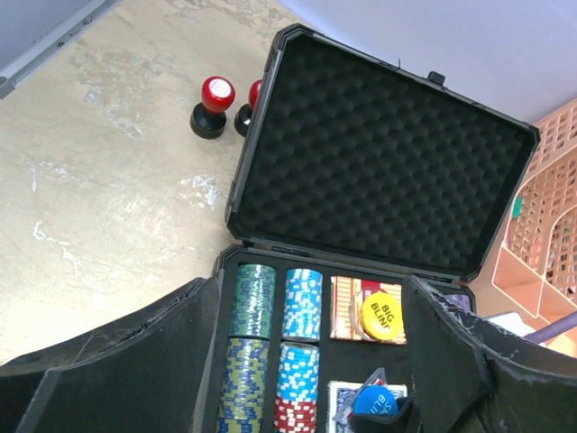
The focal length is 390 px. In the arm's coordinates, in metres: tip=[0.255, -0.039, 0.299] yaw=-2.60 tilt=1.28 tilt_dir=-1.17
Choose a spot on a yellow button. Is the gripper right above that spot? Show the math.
Yellow button: at (380, 313)
Going straight down, the gripper lands at: (192, 350)
Gap right in the picture ≈ 0.174 m
Gap up in the picture ≈ 0.039 m
Picture right, in the arm's axes = (cos(yaw), sin(yaw)) = (cos(-2.60), sin(-2.60)) = (-0.857, -0.516)
Picture up, in the arm's axes = (-sin(yaw), cos(yaw)) = (0.516, -0.857)
Move = gap right * picture right + gap up * picture up = 0.174 * (-0.857, -0.516) + 0.039 * (0.516, -0.857) = (-0.129, -0.123) m
New position = tip + move = (0.255, -0.039) + (-0.129, -0.123) = (0.126, -0.162) m
Length of the move = sqrt((-0.129)^2 + (-0.123)^2) = 0.178 m
Lined up (within 0.02 m)? 0.178 >= 0.02, so no
